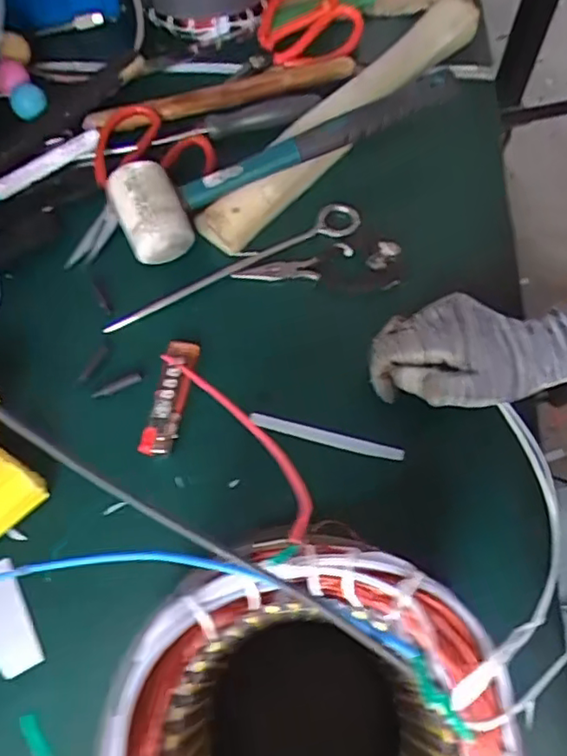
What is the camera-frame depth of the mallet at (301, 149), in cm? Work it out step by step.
Edges: (182, 202), (454, 81)
Physical size across the view ≈ 24.8 cm
Size in pixels = √((454 - 182)² + (202 - 81)²) = 298 px
Focal length ≈ 600 px
Distance = focal length × physical size / size in pixels = 600 × 24.8 / 298 = 49.9 cm
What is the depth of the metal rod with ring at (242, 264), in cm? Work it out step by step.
Edges: (105, 327), (360, 222)
Physical size across the view ≈ 22.3 cm
Size in pixels = √((360 - 105)² + (327 - 222)²) = 276 px
Distance = focal length × physical size / size in pixels = 600 × 22.3 / 276 = 48.5 cm
